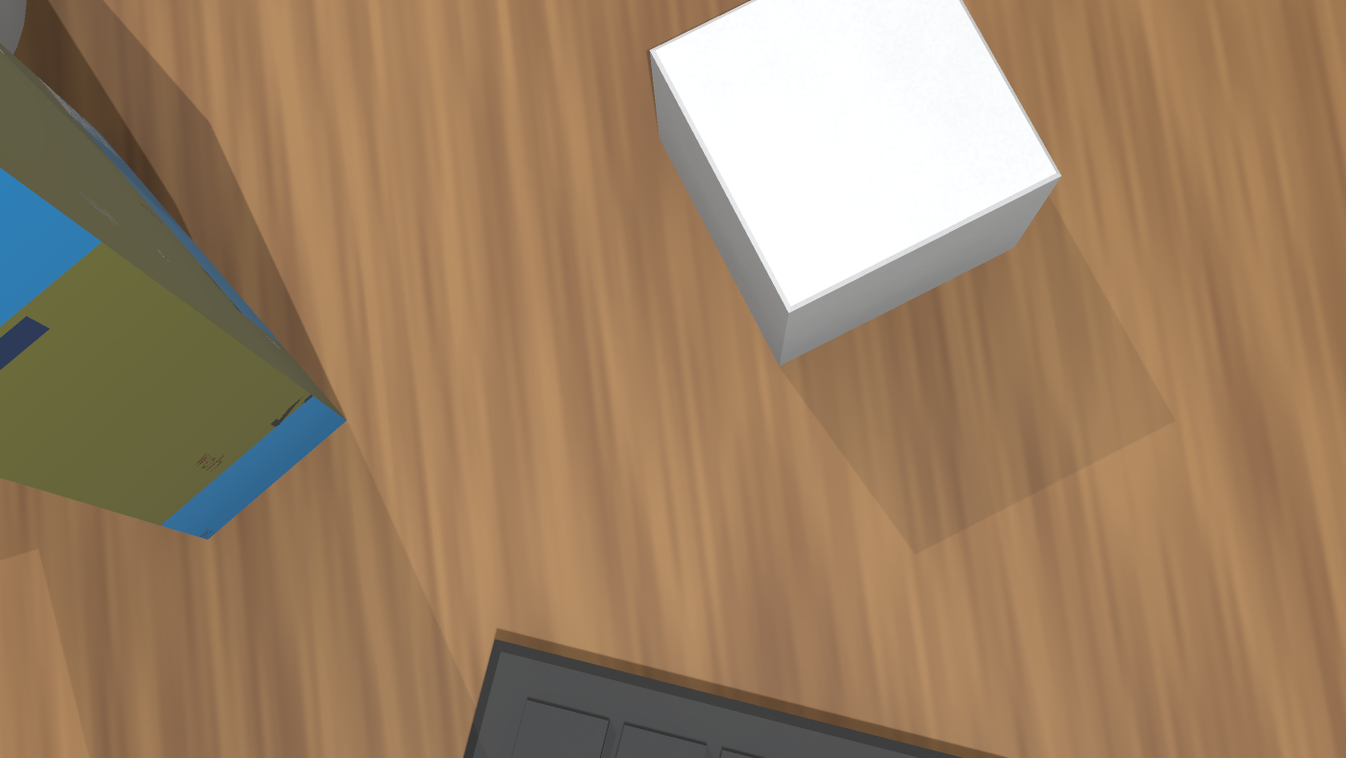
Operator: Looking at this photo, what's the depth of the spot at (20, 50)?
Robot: 387 mm
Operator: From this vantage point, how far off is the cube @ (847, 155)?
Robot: 322 mm
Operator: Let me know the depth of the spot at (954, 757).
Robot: 345 mm
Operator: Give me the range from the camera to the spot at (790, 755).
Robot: 345 mm
